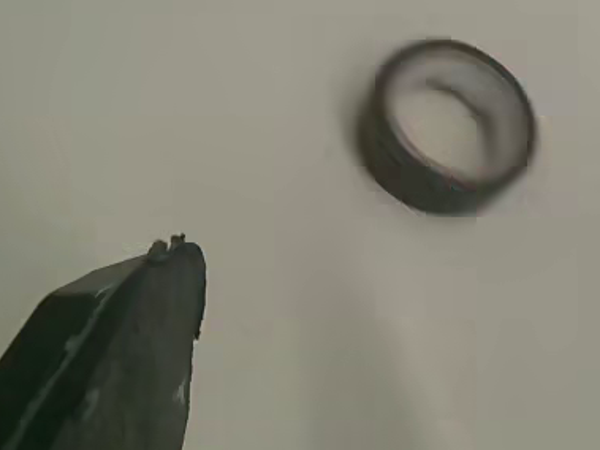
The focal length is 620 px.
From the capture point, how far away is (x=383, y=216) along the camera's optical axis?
6.90 inches

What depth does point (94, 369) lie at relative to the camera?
2.53 inches

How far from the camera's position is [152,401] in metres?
0.079

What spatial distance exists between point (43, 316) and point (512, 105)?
15.3 cm

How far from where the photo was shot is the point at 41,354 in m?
0.065

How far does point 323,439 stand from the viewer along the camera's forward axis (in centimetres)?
14.1

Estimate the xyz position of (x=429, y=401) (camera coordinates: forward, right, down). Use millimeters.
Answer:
(154, 32, 44)

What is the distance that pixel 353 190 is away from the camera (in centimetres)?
17.6

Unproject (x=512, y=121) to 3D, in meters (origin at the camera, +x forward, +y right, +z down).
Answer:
(0.182, 0.065, -0.032)

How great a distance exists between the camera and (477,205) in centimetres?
17.4

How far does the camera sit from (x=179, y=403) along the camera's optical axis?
0.294ft

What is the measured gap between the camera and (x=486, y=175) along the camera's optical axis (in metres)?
0.174

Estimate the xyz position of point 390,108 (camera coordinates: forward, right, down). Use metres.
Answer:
(0.174, 0.026, -0.034)
